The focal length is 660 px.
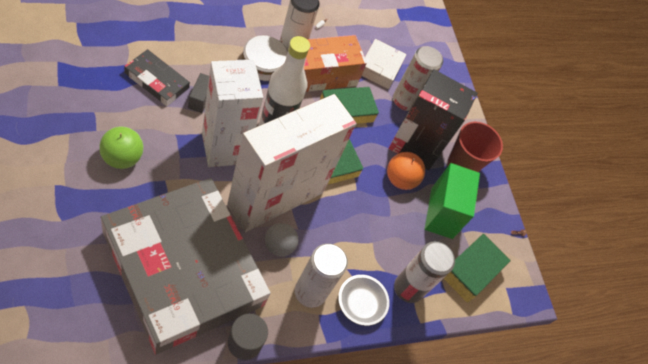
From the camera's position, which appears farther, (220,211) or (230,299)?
(220,211)

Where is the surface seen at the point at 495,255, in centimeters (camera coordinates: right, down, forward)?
(29.0, 12.3, 111.8)

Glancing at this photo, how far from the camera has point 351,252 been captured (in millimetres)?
1102

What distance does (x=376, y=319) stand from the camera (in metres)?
1.04

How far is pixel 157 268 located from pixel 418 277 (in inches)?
15.16

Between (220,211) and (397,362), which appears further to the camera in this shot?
(397,362)

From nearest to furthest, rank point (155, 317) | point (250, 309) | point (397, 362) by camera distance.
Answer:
point (155, 317)
point (250, 309)
point (397, 362)

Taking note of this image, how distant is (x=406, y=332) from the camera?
3.458ft

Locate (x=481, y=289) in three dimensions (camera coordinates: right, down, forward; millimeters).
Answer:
(256, 175, 1080)

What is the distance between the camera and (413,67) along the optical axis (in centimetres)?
118.3

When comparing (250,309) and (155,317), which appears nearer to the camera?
(155,317)

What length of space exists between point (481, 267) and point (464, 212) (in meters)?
0.10

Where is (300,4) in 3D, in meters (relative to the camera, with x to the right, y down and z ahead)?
(-0.042, -0.311, 1.164)

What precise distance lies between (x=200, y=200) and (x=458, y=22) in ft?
5.83

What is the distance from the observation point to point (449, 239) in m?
1.16

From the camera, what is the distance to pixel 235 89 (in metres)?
0.97

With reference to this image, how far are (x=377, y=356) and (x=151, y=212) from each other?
1.01 m

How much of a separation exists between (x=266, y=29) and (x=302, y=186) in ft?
1.31

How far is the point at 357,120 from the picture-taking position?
1.22 meters

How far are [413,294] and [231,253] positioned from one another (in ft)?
0.96

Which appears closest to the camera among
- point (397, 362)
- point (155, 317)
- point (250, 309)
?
point (155, 317)

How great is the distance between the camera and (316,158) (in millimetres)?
985

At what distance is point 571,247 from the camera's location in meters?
2.13
